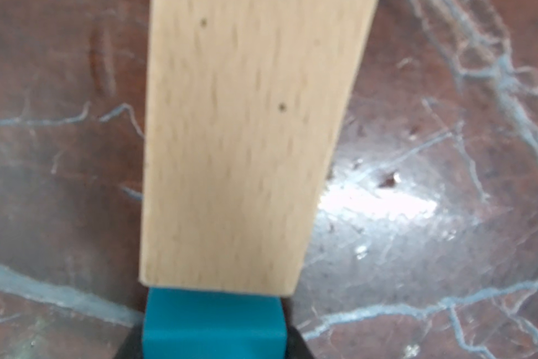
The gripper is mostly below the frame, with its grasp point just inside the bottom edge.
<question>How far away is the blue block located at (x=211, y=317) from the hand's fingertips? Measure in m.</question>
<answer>Approx. 0.022 m</answer>
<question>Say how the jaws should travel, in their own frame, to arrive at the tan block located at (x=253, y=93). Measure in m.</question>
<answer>0.005 m to the right, 0.069 m up, 0.013 m back</answer>
